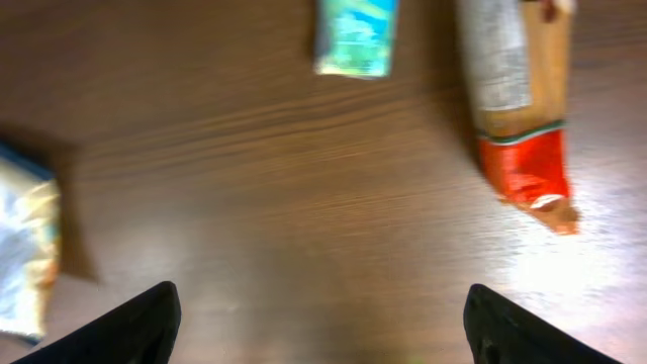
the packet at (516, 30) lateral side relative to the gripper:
Right
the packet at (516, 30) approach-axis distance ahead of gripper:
12 cm
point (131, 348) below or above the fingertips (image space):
Below
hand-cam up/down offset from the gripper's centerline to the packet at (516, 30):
7 cm up
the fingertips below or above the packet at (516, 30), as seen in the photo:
Below
